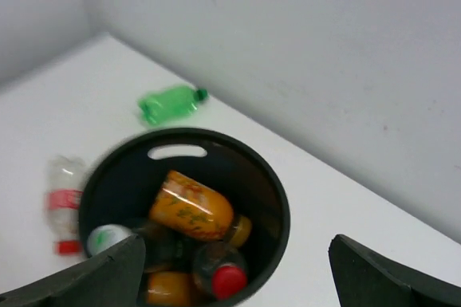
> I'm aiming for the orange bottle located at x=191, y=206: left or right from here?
left
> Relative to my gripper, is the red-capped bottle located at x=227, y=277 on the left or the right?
left
